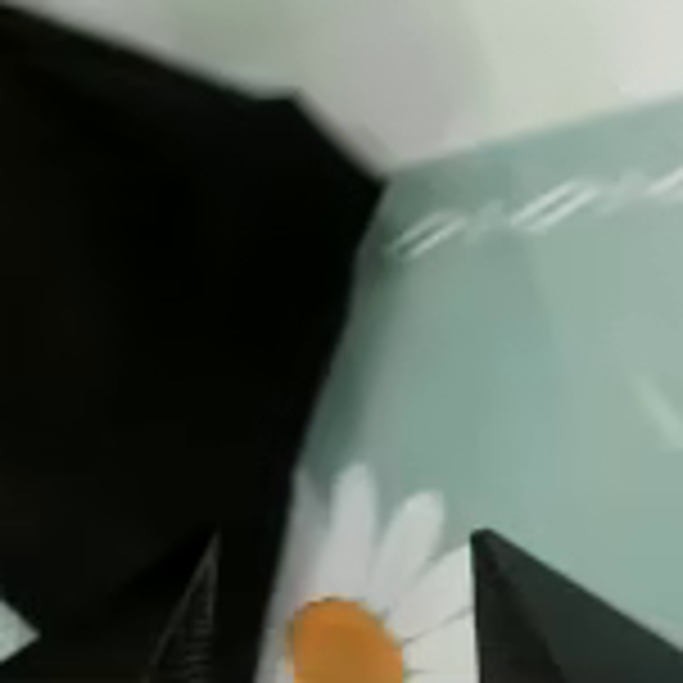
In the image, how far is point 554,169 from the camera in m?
0.256

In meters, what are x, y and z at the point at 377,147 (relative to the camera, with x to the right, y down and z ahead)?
(0.010, -0.052, 0.279)

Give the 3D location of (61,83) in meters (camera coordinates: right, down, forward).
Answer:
(-0.083, -0.077, 0.309)

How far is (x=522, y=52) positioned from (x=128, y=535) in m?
0.181

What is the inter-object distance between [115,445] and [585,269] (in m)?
0.150

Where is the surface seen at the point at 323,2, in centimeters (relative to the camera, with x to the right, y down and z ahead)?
(-0.5, -9.2, 28.2)

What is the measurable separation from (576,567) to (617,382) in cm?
5.0

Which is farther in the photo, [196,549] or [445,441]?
[445,441]

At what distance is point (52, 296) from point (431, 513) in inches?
5.24

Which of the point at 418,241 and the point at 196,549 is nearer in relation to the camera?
the point at 196,549

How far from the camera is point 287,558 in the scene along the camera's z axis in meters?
0.309

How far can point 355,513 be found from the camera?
0.295 meters

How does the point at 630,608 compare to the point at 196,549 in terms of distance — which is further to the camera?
the point at 630,608

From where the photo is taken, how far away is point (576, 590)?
0.538ft

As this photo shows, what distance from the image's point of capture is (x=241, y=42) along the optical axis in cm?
29.5

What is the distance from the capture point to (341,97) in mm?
282

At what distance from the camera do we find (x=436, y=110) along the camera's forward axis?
27.0cm

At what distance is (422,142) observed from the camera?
0.273 metres

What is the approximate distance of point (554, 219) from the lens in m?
0.257

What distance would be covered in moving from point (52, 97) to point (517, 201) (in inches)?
5.72

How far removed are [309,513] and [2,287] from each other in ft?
0.395
